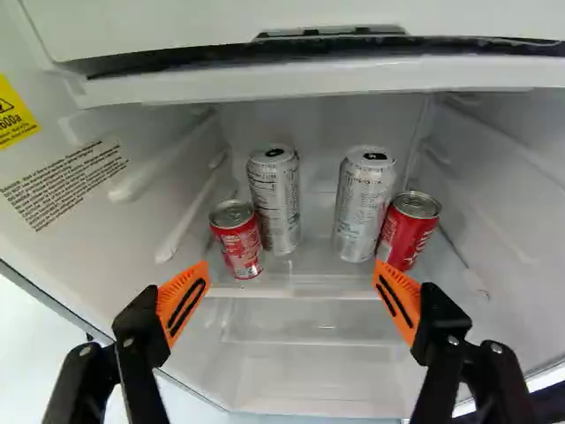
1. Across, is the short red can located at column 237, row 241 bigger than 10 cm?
no
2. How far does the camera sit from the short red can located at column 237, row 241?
25.4 cm
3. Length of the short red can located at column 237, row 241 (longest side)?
11.2 cm
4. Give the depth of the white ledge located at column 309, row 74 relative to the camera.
12.9 cm
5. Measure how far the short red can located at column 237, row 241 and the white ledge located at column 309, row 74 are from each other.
18.6 cm
